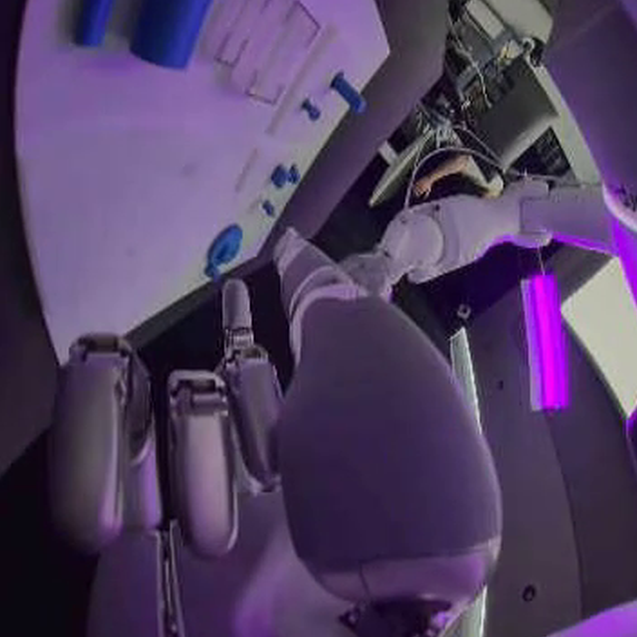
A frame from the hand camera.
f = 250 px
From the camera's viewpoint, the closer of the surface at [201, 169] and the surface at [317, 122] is the surface at [201, 169].
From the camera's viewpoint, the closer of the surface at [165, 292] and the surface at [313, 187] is the surface at [165, 292].
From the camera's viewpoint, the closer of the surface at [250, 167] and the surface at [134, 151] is the surface at [134, 151].
